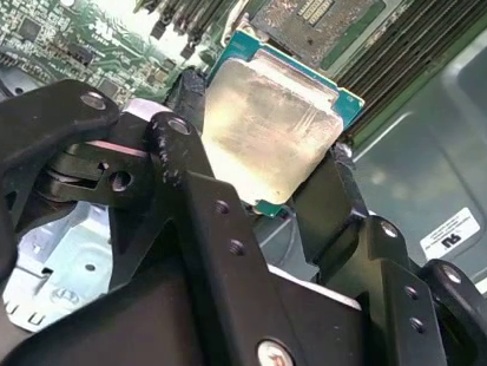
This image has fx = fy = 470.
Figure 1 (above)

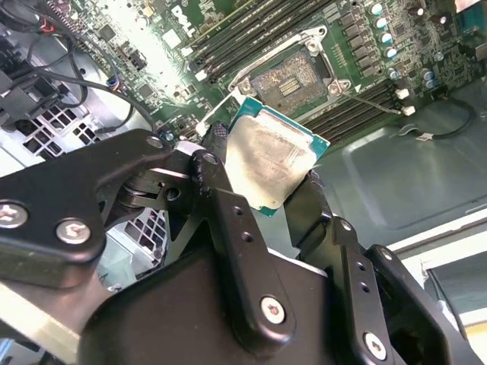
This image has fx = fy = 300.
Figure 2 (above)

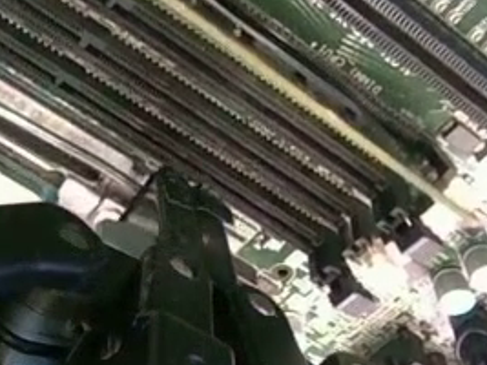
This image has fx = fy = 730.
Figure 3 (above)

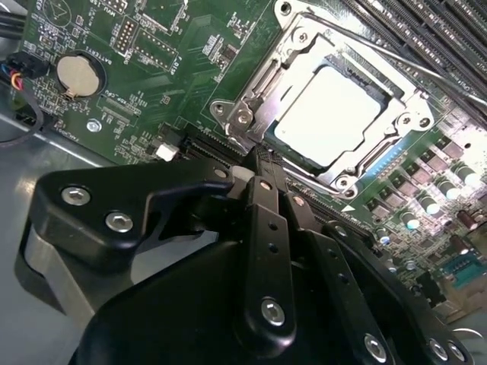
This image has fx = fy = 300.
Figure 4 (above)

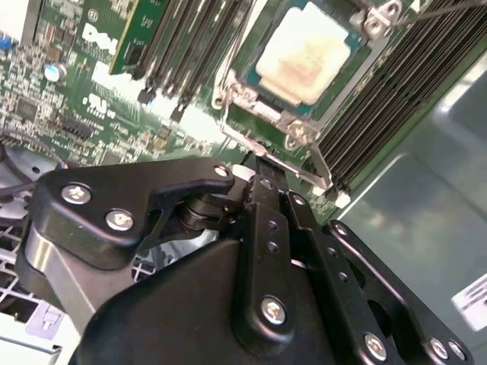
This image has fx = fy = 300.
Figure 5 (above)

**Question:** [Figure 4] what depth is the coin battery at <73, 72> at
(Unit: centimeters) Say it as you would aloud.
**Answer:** Fourteen centimetres.

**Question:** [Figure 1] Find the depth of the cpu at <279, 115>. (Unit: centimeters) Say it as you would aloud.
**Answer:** Fourteen centimetres.

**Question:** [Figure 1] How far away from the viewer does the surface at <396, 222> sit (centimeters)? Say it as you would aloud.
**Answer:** Twenty-seven centimetres.

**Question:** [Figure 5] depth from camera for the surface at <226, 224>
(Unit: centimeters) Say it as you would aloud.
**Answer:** Twelve centimetres.

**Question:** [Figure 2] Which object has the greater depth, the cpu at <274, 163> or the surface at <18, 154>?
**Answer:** The surface at <18, 154>.

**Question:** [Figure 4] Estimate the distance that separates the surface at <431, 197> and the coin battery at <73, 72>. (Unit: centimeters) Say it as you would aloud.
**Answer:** Twenty-one centimetres.

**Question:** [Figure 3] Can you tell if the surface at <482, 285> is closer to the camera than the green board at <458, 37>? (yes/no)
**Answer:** No.

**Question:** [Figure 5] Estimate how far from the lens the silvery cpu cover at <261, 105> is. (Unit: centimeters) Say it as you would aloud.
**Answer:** Eighteen centimetres.

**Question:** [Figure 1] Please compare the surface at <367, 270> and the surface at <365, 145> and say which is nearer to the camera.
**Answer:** The surface at <367, 270>.

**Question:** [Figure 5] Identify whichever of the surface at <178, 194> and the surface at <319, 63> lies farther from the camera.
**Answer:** The surface at <319, 63>.

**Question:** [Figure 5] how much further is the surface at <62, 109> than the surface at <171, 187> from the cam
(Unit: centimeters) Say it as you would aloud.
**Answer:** Ten centimetres.

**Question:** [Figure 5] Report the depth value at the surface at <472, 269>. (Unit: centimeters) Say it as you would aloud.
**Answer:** Thirteen centimetres.

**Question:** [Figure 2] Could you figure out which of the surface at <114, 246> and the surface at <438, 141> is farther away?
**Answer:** The surface at <114, 246>.

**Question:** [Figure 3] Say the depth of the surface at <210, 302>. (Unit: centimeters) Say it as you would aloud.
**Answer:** Eleven centimetres.

